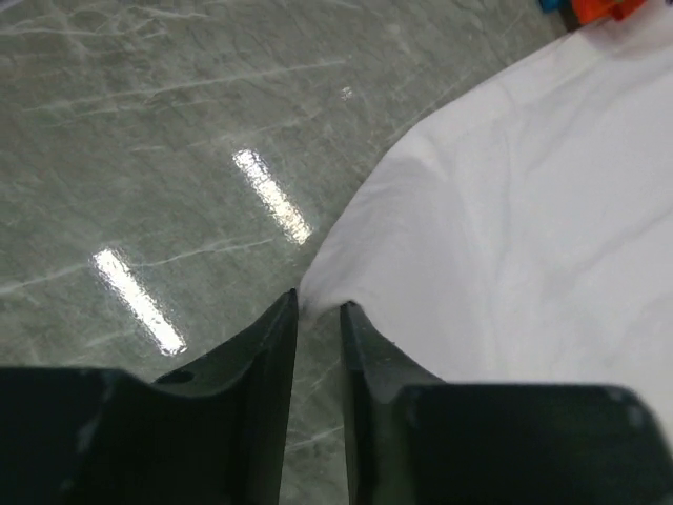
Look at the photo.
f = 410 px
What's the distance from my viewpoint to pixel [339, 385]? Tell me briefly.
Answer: The photo places pixel [339, 385] at a depth of 26.4 cm.
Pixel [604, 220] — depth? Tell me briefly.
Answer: The z-distance from the camera to pixel [604, 220] is 30.8 cm.
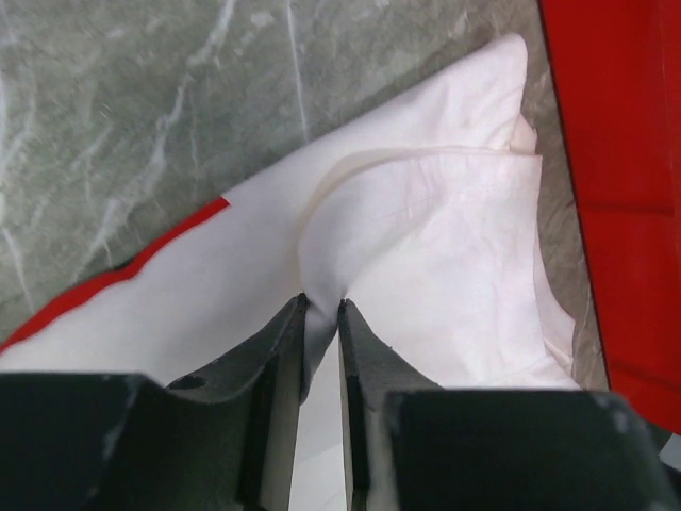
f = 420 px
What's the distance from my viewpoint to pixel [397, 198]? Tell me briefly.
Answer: The photo places pixel [397, 198] at a depth of 17.5 cm.
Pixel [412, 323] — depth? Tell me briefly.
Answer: The z-distance from the camera to pixel [412, 323] is 20.9 cm.
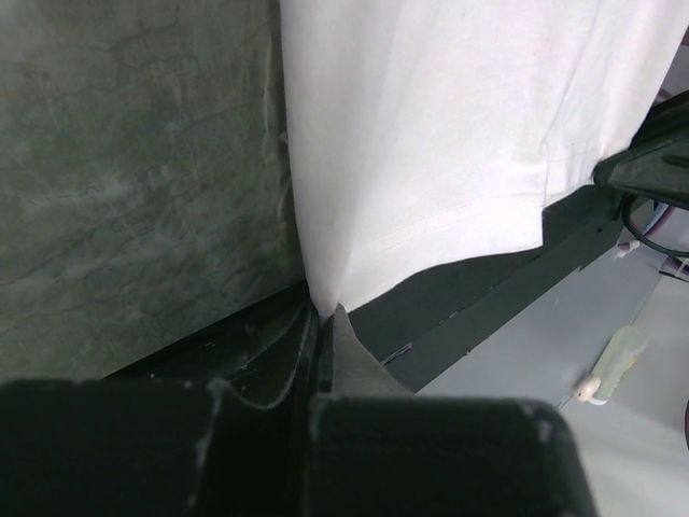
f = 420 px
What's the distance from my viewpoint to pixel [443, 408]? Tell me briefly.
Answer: The photo places pixel [443, 408] at a depth of 3.3 cm.
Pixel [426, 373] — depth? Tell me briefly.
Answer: The z-distance from the camera to pixel [426, 373] is 24.9 cm.
